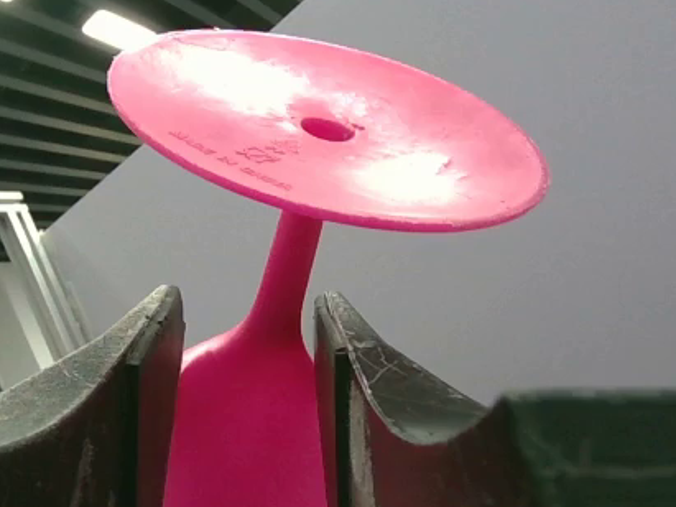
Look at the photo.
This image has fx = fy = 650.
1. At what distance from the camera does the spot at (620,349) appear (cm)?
50.6 cm
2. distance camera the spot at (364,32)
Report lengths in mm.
588 mm
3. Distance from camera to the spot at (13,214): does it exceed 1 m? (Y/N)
N
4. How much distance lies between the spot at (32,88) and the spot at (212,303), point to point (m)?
2.238 m
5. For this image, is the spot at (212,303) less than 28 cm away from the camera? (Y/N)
N
